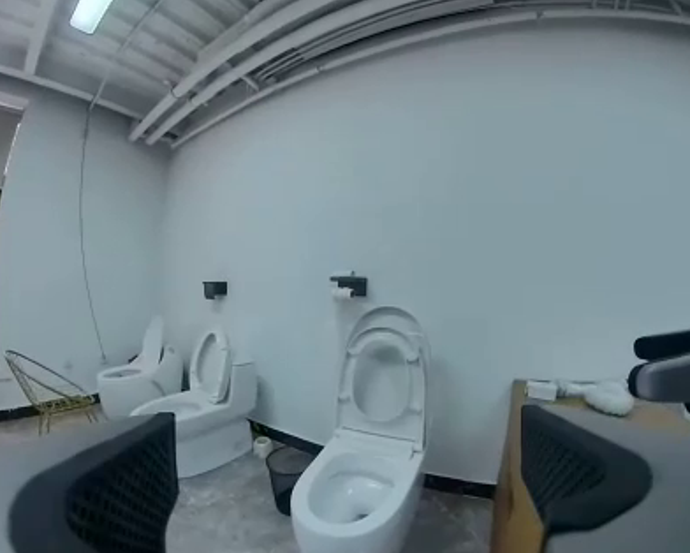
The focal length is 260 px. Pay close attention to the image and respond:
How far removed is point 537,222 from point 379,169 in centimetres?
81.4

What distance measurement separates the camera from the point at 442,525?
0.851m

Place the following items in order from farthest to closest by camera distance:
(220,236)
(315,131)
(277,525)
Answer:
(220,236) → (315,131) → (277,525)

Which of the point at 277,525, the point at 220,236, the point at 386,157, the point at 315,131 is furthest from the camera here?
the point at 220,236

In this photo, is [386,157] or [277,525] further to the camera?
[386,157]

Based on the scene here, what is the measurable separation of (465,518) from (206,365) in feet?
5.243

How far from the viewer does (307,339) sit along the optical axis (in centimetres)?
150.5

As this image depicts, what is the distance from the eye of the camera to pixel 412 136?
4.170 feet

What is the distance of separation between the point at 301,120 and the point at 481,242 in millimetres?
1358

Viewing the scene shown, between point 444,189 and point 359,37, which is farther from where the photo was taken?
point 359,37

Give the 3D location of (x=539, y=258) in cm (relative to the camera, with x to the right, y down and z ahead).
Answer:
(82.9, -8.4, 98.1)

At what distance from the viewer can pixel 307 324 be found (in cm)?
151.0

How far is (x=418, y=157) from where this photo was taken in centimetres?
125.4

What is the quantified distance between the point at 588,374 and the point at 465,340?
1.883ft

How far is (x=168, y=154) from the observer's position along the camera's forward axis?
95.02 inches

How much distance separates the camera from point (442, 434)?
1.119 meters

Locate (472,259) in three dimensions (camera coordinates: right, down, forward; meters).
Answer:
(0.570, -0.078, 1.117)

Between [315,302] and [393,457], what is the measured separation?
0.890m

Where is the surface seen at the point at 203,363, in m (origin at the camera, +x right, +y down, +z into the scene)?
(-0.873, 0.530, 1.485)

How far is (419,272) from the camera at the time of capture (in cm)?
122.7

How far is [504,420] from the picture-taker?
3.265ft

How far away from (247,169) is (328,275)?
1.066 metres

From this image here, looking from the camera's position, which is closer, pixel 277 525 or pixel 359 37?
pixel 277 525
